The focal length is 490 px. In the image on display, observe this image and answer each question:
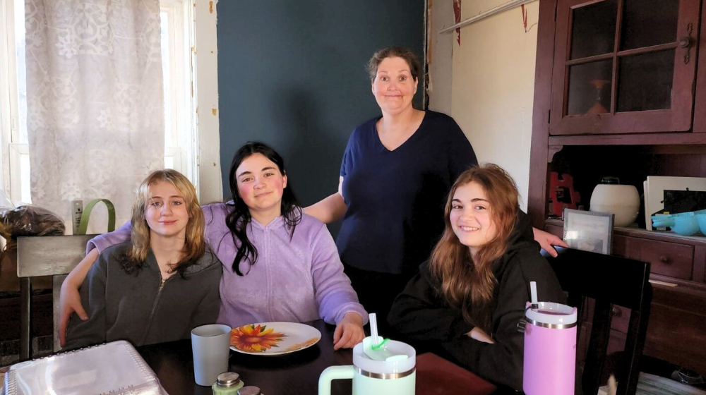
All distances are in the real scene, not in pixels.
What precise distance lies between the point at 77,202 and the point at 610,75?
2281 millimetres

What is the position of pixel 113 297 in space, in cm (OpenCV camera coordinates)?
(-64, 27, 130)

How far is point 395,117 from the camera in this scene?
172 cm

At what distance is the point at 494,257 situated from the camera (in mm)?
1147

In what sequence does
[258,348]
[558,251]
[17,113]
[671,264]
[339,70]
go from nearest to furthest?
[258,348], [558,251], [671,264], [17,113], [339,70]

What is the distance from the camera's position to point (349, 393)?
82 centimetres

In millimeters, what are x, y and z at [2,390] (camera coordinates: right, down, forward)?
(-520, 286, 720)

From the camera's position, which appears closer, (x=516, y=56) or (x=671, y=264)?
(x=671, y=264)

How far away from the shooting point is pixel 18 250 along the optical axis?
1.34m

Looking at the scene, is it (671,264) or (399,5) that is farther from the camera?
(399,5)

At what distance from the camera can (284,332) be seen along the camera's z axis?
108 cm

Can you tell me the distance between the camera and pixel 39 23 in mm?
2062

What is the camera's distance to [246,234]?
1.38 meters

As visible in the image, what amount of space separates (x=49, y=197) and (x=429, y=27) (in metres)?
2.24

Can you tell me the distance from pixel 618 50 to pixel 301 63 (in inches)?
58.7

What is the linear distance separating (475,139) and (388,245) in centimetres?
140

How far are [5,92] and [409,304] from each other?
2.12 metres

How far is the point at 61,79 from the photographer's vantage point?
2125mm

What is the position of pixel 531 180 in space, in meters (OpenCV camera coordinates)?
(0.79, -0.07, 2.16)

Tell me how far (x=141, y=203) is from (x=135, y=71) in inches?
45.8

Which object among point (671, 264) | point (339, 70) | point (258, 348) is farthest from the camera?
point (339, 70)

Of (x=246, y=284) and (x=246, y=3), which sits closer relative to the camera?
(x=246, y=284)

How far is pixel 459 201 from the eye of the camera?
1.21 metres
